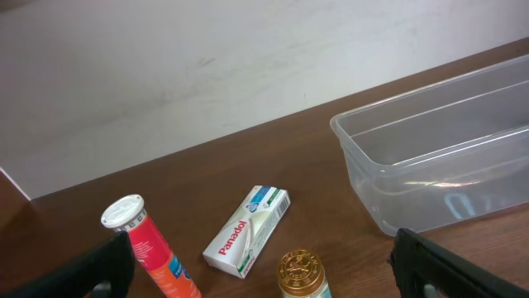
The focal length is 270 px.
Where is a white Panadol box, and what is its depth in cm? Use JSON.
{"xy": [232, 252], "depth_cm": 28.7}
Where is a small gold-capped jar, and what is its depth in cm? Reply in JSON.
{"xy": [302, 280], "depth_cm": 20.7}
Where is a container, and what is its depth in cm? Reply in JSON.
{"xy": [434, 143], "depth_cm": 35.7}
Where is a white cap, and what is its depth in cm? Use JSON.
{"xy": [121, 211], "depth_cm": 20.2}
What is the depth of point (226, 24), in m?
0.52
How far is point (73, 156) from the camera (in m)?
0.60
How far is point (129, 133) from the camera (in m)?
0.59
